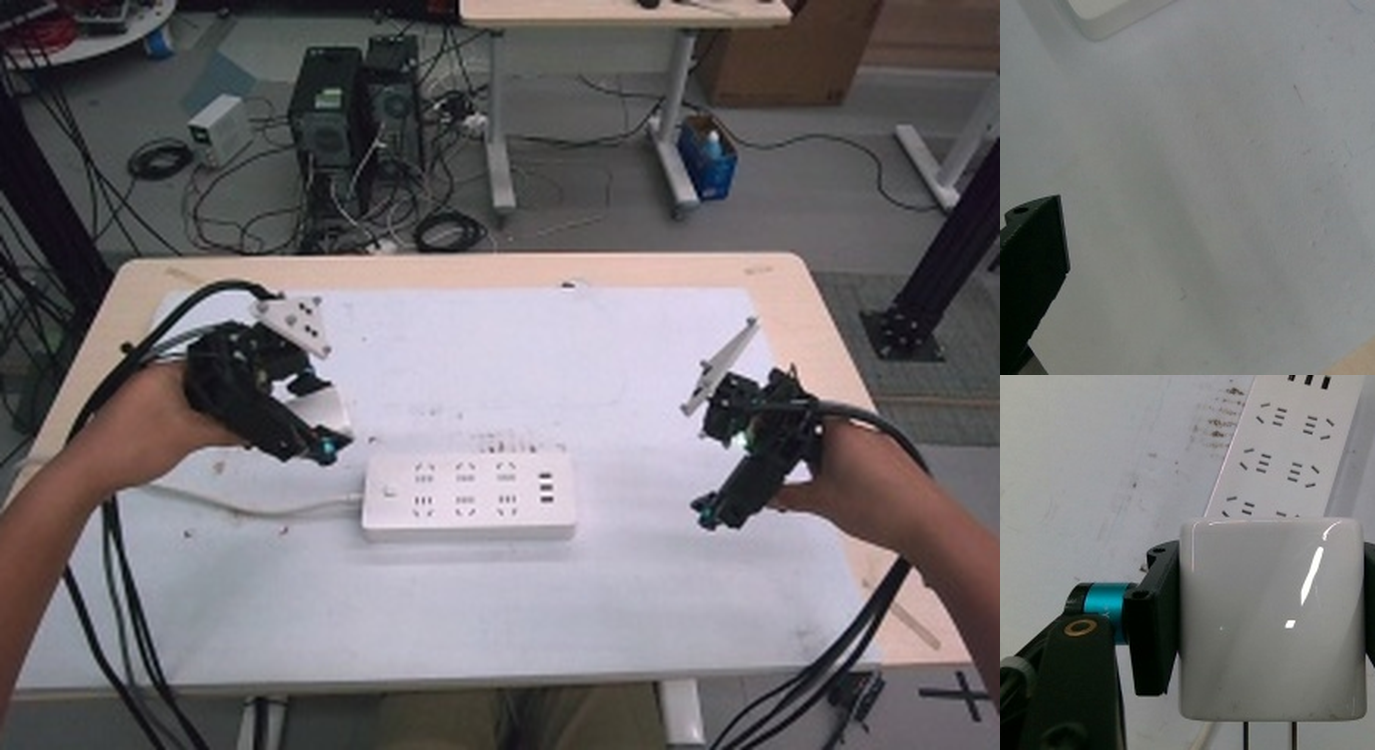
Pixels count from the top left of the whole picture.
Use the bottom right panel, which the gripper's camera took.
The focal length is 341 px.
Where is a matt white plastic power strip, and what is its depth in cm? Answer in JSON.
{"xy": [1296, 446], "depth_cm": 26.5}
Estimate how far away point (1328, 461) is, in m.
0.26
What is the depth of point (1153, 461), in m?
0.30
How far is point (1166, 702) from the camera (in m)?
0.26
